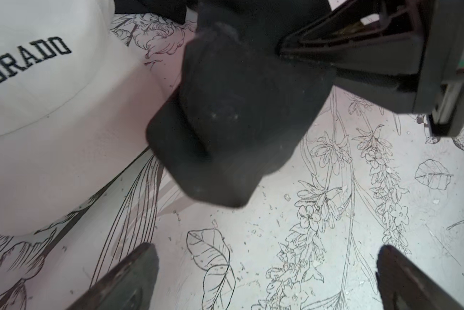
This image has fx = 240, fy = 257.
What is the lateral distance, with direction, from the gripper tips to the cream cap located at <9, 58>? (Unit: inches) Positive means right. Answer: -7.3
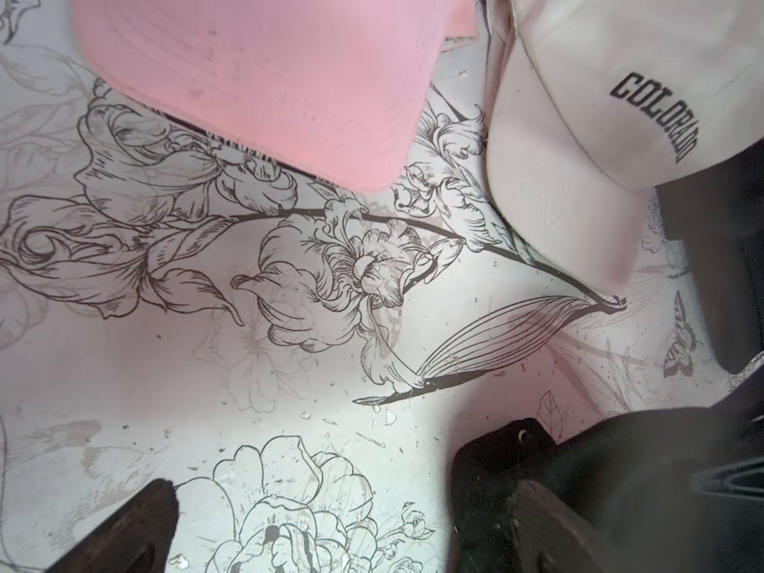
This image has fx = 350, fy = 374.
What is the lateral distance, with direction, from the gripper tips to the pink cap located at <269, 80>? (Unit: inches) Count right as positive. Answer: -1.1
